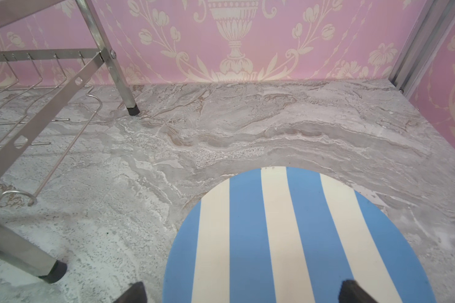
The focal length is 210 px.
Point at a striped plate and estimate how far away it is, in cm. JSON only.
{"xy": [282, 232], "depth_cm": 19.3}
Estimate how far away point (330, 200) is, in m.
0.212
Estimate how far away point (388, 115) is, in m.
0.314
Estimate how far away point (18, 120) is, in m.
0.324
